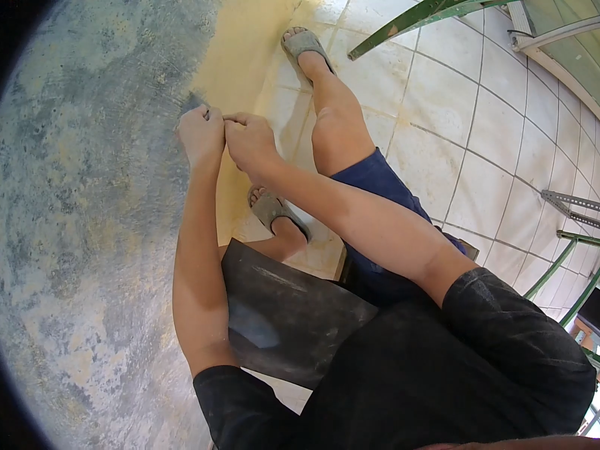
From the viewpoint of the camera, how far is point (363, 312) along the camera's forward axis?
1.194ft

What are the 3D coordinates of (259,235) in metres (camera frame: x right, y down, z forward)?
(-0.156, 0.038, 0.873)

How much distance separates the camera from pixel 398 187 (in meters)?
0.314

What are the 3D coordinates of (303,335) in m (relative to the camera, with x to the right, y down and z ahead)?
(0.002, 0.191, 0.368)

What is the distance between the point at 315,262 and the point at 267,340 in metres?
0.525

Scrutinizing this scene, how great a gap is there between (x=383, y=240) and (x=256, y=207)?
1.792 feet

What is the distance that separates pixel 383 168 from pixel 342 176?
0.063 m

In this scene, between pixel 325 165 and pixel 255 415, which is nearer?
pixel 255 415

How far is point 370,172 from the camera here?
1.005 ft

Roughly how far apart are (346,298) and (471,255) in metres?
0.350

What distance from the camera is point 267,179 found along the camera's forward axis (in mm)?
306

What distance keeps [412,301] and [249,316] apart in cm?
24.7

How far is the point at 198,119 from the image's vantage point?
0.302 m

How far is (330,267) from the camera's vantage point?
879mm

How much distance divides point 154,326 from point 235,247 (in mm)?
345

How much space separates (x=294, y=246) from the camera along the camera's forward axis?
692 millimetres

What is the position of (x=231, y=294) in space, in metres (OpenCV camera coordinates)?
(-0.105, 0.103, 0.327)

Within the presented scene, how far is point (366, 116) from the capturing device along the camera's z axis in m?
0.696

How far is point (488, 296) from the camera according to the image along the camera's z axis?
0.179 m
